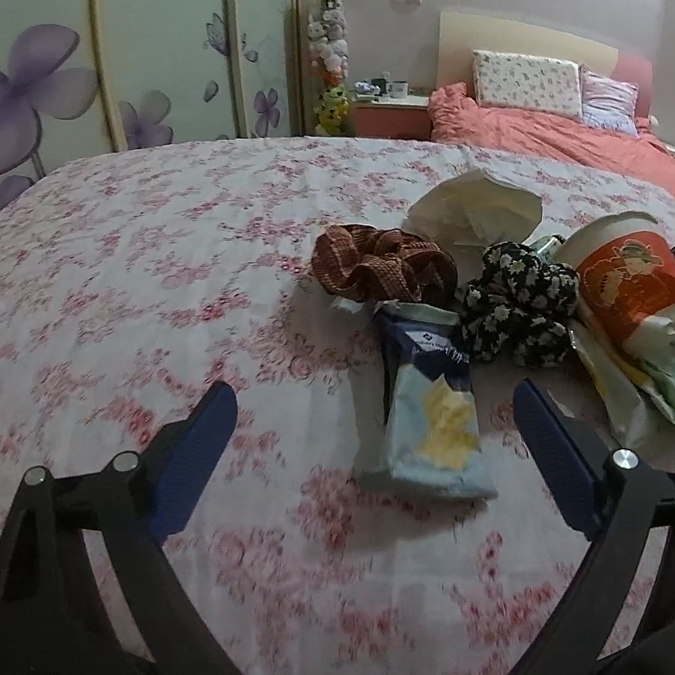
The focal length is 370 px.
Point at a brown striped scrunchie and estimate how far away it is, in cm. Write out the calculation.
Pixel: (360, 264)
Edges: (312, 260), (456, 269)
Apparent size = √((456 - 312)² + (269 - 260)²) = 144 px
Physical size ≈ 9.0 cm
Depth = focal length × physical size / apparent size = 370 × 9.0 / 144 = 23.1 cm
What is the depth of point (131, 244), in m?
0.292
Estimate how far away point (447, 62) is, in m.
1.826
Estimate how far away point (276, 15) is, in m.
1.528
